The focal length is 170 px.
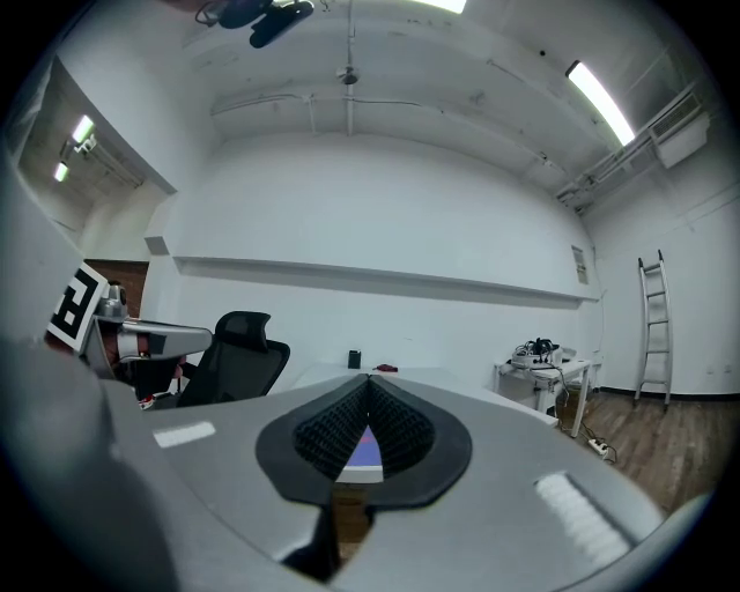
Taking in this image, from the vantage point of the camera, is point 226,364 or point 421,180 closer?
point 226,364

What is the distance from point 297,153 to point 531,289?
596.9cm

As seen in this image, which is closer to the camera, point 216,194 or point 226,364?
point 226,364

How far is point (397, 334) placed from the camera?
115.02 inches

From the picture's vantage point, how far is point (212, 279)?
278.4 centimetres

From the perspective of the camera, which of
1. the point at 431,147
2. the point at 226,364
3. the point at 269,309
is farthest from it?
the point at 431,147

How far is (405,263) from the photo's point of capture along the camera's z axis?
2919mm

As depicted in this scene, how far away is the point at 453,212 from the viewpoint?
3.206m

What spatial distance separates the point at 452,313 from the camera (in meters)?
3.088

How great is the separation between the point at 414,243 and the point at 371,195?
1.213 meters

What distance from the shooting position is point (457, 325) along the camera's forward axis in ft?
10.038

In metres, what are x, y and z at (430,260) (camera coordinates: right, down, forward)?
(1.053, -0.551, 2.970)

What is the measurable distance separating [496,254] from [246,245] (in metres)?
4.786

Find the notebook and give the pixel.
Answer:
(363, 449)

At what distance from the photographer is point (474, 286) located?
3236mm

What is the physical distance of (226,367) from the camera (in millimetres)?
1294

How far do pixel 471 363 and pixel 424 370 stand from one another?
1128mm

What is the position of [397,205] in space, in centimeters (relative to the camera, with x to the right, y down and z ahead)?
(50.7, -163.0, 310.5)
